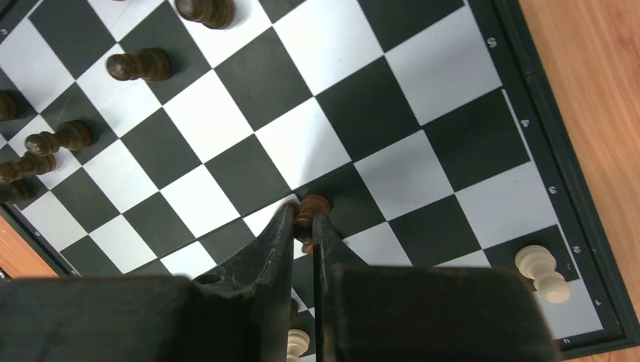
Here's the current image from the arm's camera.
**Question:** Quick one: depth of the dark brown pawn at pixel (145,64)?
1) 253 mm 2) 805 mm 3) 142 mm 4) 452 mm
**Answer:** 3)

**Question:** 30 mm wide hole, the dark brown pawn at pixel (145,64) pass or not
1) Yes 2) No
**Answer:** 1)

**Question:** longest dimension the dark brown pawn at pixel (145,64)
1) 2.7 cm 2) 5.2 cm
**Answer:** 1)

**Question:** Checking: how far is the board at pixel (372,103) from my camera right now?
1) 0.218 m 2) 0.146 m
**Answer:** 2)

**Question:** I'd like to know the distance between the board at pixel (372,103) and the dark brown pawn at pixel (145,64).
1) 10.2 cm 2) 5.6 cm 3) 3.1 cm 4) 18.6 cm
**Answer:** 1)

